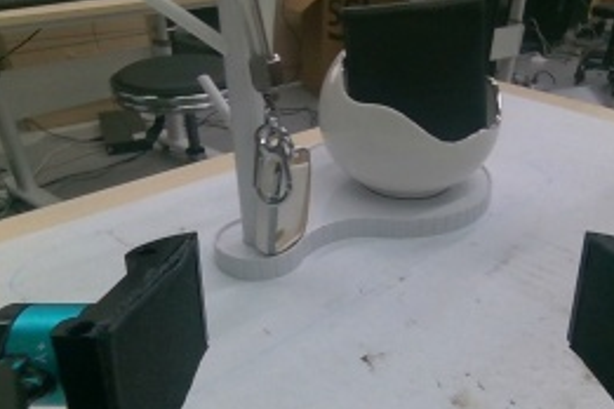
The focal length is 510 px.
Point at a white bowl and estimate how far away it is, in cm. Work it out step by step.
Pixel: (394, 158)
Edge pixels: (321, 114), (491, 151)
Span in pixels = sqrt((491 - 321)**2 + (151 - 114)**2) = 174 px
Actual span ~ 12.3 cm
Depth = focal length * actual span / span in pixels = 510 * 12.3 / 174 = 36.1 cm
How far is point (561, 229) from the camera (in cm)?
38.1
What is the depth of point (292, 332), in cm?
28.1
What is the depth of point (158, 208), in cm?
39.5
